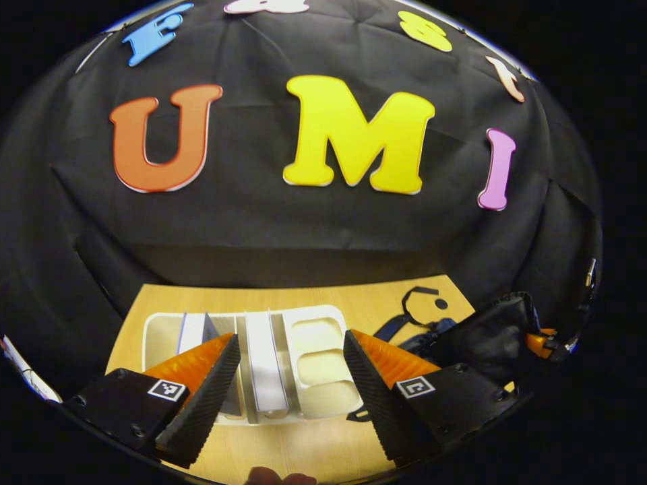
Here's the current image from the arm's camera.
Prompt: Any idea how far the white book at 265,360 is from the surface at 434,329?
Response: 435 mm.

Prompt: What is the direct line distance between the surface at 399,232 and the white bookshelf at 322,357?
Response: 410 mm.

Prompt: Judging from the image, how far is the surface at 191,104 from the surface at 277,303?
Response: 574 mm.

